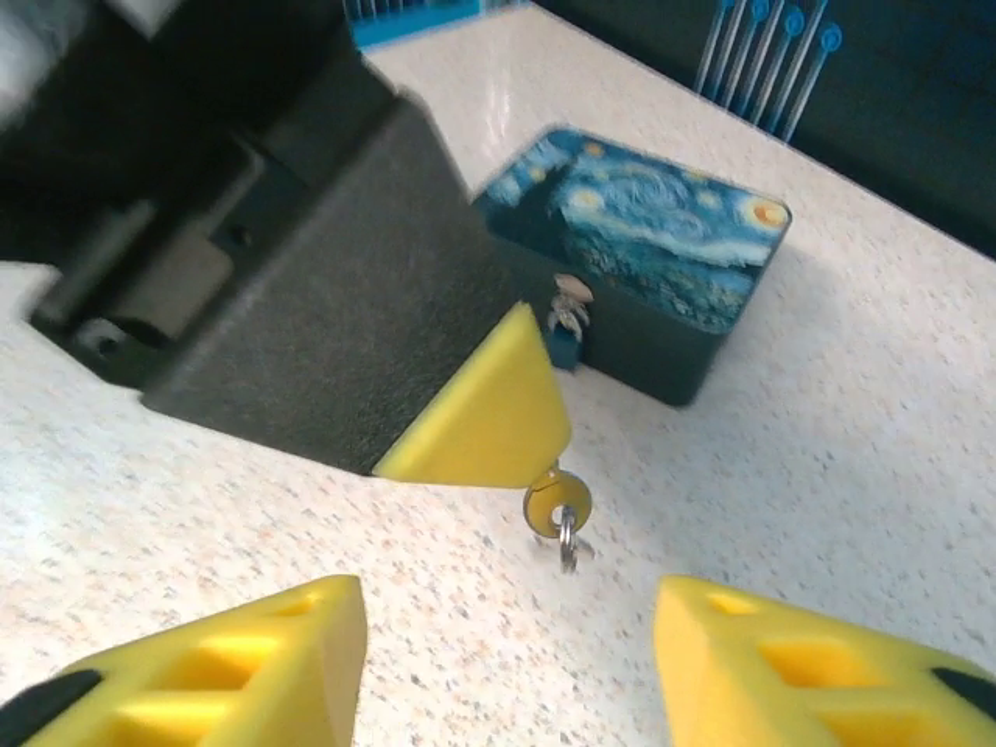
Vertical direction of the key @ [556, 503] from the blue-and-yellow painted tin @ [638, 234] in the frame: down
The blue-and-yellow painted tin @ [638, 234] is, relative to the gripper in this image, on the right.
Camera depth of the blue-and-yellow painted tin @ [638, 234] relative to the key @ [556, 503]: farther.
